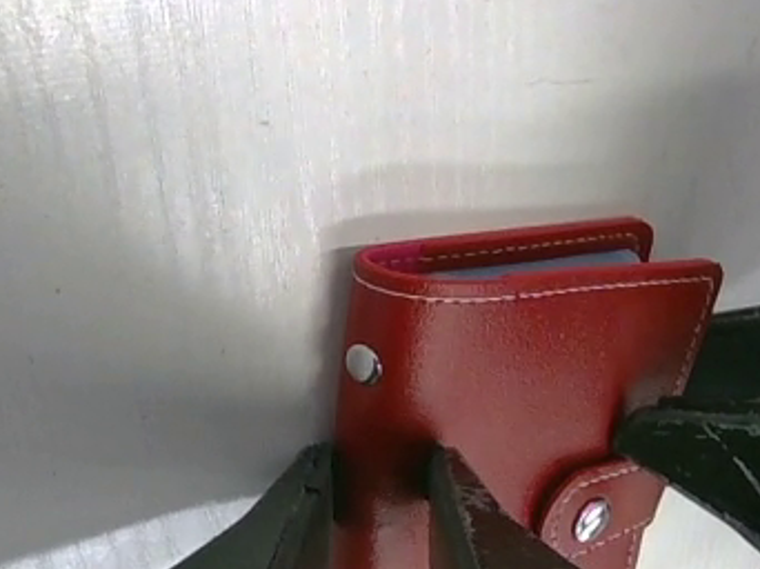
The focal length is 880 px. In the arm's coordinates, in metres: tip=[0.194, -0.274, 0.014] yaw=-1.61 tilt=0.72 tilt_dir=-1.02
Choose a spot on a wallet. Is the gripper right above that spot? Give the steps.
Wallet: pixel (507, 350)
Spot straight below the gripper: (377, 465)
Offset right in the picture ≈ 0.020 m
Offset up in the picture ≈ 0.020 m
Picture right, in the arm's axes = (cos(yaw), sin(yaw)) = (cos(-1.61), sin(-1.61)) = (-0.039, -0.999)
Picture up, in the arm's axes = (-sin(yaw), cos(yaw)) = (0.999, -0.039)
Move = offset right × picture right + offset up × picture up = 0.020 × (-0.039, -0.999) + 0.020 × (0.999, -0.039) = (0.019, -0.021) m
Target = tip + move = (0.194, -0.274) + (0.019, -0.021) = (0.213, -0.295) m
Distance to move = √(0.019² + (-0.021)²) = 0.028 m
Lined up (within 0.02 m)? 0.028 ≥ 0.02, so no
